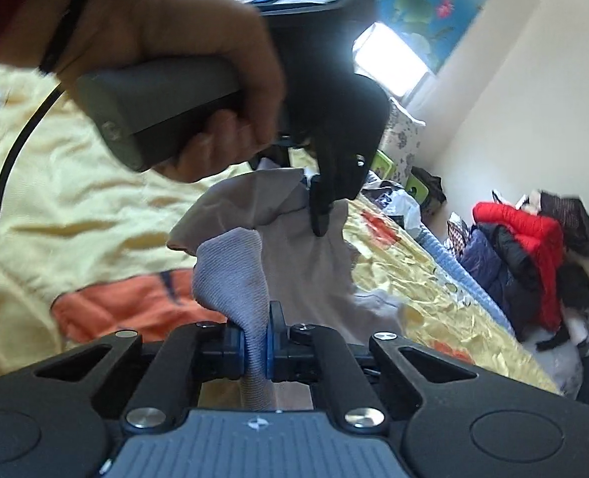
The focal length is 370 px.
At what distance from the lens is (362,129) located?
0.683 ft

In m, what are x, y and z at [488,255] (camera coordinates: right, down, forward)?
(0.811, 0.075, 1.411)

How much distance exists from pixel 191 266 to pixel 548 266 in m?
1.564

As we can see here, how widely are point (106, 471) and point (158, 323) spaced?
0.148 meters

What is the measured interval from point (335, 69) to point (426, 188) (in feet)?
7.636

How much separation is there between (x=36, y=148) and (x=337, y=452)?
27.5 centimetres

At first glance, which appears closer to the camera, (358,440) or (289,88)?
(358,440)

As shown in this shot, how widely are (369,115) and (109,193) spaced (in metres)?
0.183

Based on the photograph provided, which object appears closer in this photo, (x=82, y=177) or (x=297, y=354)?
(x=297, y=354)

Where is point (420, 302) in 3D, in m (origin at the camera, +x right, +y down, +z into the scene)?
(0.172, 0.086, 0.481)

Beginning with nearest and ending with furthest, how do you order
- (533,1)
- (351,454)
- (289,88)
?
(351,454), (289,88), (533,1)

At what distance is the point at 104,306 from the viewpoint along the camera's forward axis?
16.6 centimetres

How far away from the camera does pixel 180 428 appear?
54 mm

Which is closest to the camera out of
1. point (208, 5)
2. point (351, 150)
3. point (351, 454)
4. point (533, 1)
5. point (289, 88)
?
point (351, 454)

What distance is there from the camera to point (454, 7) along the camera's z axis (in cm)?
206.8

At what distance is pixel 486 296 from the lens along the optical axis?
74.5 cm

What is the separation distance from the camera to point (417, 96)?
2.414 metres

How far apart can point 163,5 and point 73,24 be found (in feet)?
0.109

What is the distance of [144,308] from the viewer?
18.5 cm

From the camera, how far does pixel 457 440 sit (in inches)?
2.04

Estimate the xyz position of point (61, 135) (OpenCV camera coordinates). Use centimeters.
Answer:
(-18.9, -8.4, 25.3)

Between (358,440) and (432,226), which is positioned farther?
(432,226)

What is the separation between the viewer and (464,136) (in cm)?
259.9
